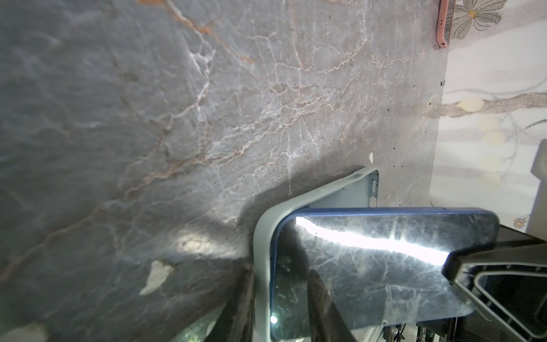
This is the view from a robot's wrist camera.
How far off is the point at (341, 32) from whoever took this picture, in inches? Reply in plain English.
Answer:
In camera coordinates, the point at (341, 32) has a depth of 5 in.
camera to the point at (348, 241) distance pls
[inches] Reply in plain English.
Answer:
The camera is separated from the point at (348, 241) by 4 in.
Length of the straight line joining the point at (348, 241) and the point at (267, 183), in inches? Reply in plain English.
Answer:
distance from the point at (348, 241) to the point at (267, 183) is roughly 2 in
Find the distance between the point at (438, 156) and the camera. [inches] Reply in plain English.
Answer:
The camera sees the point at (438, 156) at a depth of 22 in.
The point at (267, 183) closer than 5 in to the lens? Return a boolean.
Answer:
true
So how far away from us is the point at (369, 322) in this picture, in inches? Reply in plain English.
Answer:
From where the picture was taken, the point at (369, 322) is about 4 in away.
Under 5.1 in from the camera, the point at (421, 67)? Return a boolean.
Answer:
false
How far into the scene is the point at (265, 292), counting from the camera, in inches? Reply in plain English.
Answer:
The point at (265, 292) lies at roughly 4 in from the camera.
